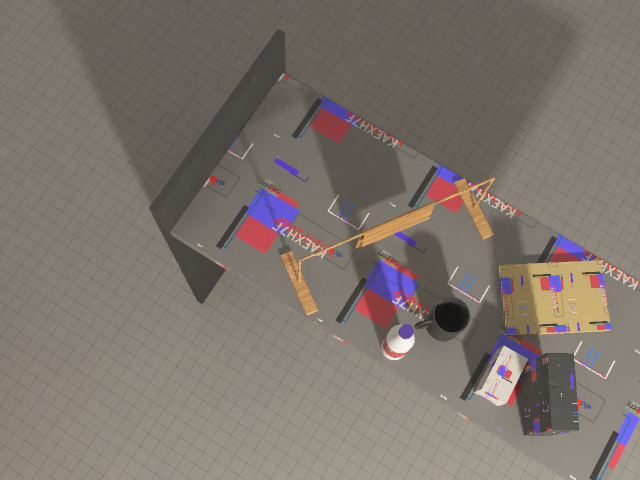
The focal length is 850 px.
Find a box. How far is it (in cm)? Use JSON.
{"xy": [501, 375], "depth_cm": 192.0}
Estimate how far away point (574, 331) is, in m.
2.019
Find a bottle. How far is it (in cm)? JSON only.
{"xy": [398, 341], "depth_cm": 183.9}
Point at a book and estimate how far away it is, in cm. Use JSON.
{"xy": [553, 298], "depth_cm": 203.8}
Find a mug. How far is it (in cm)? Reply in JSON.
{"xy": [446, 318], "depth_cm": 202.9}
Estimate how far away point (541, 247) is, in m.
2.089
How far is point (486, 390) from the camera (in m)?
1.910
